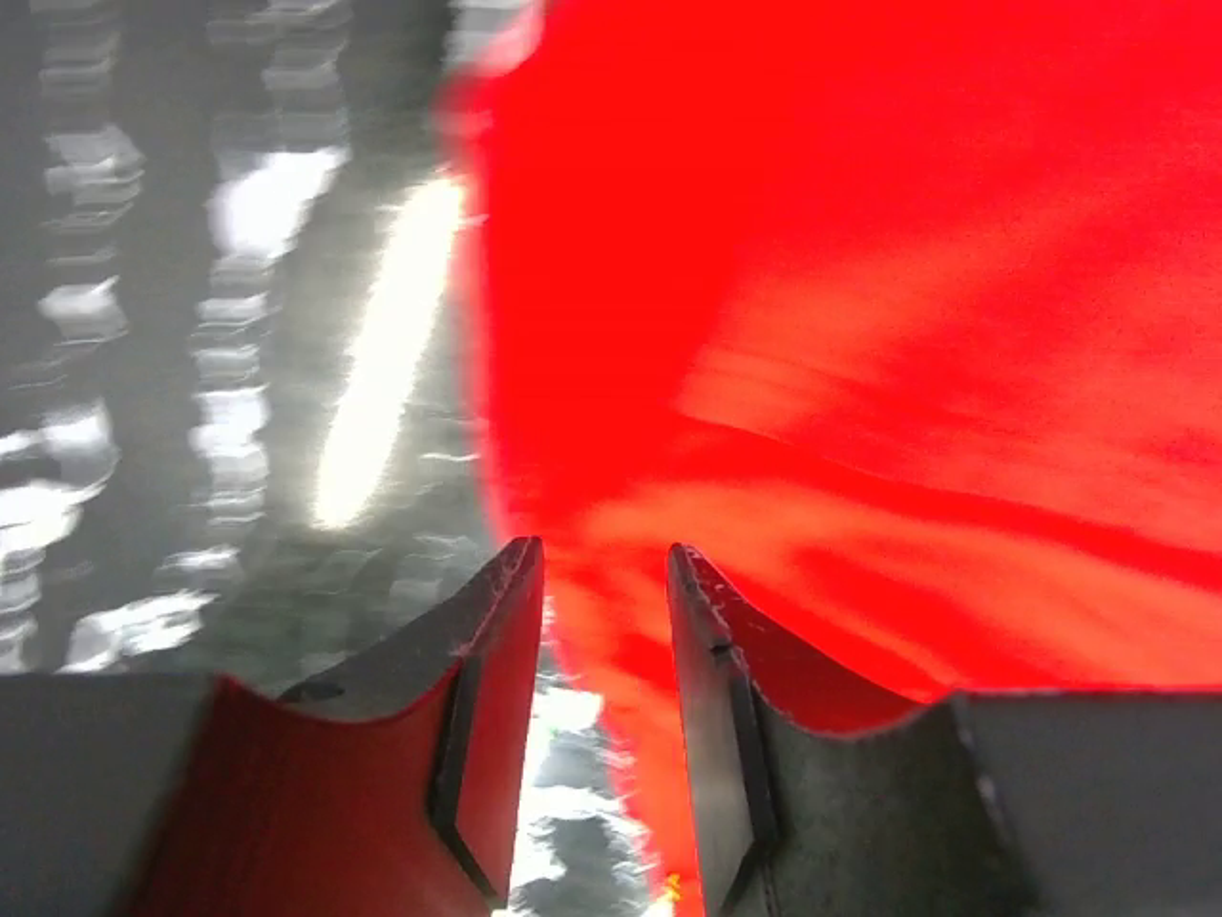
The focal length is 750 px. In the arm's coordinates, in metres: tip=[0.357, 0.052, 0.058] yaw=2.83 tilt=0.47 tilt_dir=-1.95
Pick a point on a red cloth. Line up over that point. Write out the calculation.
Red cloth: at (850, 291)
Spot straight below the gripper: (599, 465)
Offset right in the image ≈ 0.060 m
Offset up in the image ≈ 0.047 m
Image right, in the arm's axes = (cos(yaw), sin(yaw)) = (cos(2.83), sin(2.83)) = (-0.952, 0.307)
Image up, in the arm's axes = (-sin(yaw), cos(yaw)) = (-0.307, -0.952)
Move = offset right * image right + offset up * image up = 0.060 * (-0.952, 0.307) + 0.047 * (-0.307, -0.952) = (-0.072, -0.026) m
Target = tip + move = (0.357, 0.052) + (-0.072, -0.026) = (0.285, 0.026) m
Distance to move = sqrt((-0.072)^2 + (-0.026)^2) = 0.077 m
Lined up before the move (within 0.02 m)? 0.077 >= 0.02, so no
